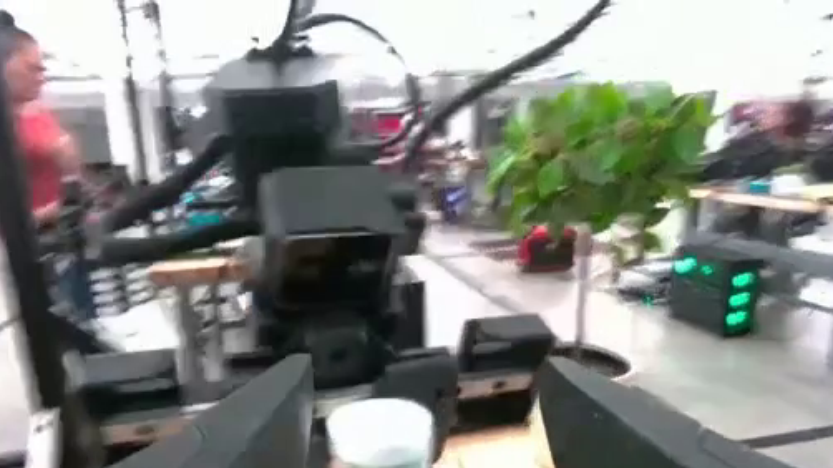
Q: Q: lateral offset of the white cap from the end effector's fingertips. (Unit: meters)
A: 0.010 meters to the left.
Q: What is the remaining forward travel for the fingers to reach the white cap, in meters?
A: About 0.024 meters.
